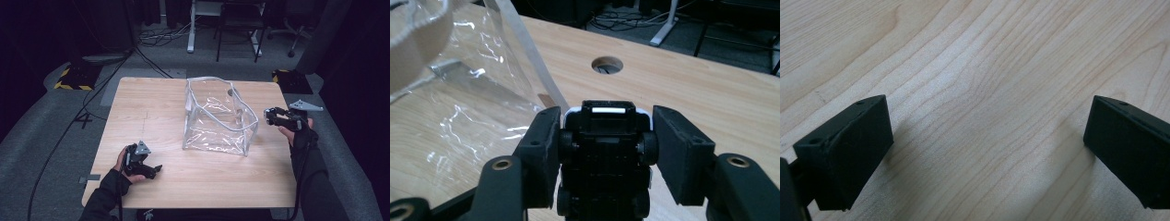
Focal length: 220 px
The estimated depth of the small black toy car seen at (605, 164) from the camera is 3.7 inches.
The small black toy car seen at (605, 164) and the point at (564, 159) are 0.7 inches apart.
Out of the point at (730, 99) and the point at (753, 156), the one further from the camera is the point at (730, 99).
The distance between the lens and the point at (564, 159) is 3.6 inches.
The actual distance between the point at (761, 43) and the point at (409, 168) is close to 76.4 inches.
